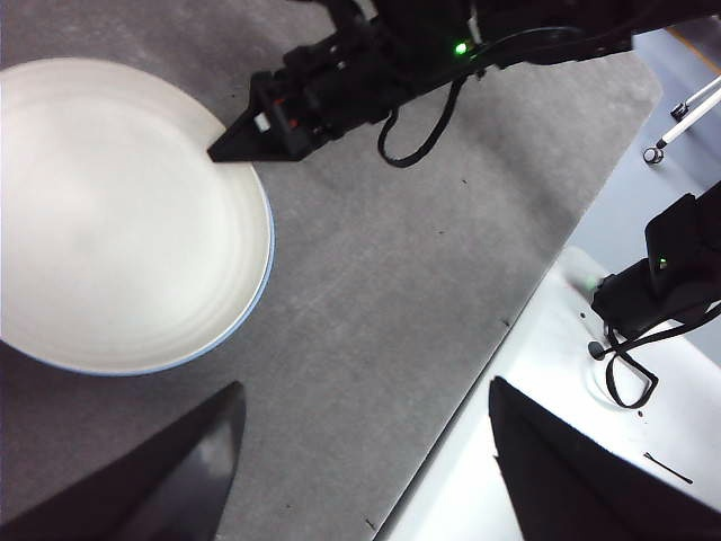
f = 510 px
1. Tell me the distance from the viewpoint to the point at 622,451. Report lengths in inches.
18.4 inches
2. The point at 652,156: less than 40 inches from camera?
No
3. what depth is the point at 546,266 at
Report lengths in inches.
21.3 inches
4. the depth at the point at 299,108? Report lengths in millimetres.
336 millimetres
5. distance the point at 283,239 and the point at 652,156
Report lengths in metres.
2.189 metres
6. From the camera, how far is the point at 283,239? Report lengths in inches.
16.9 inches
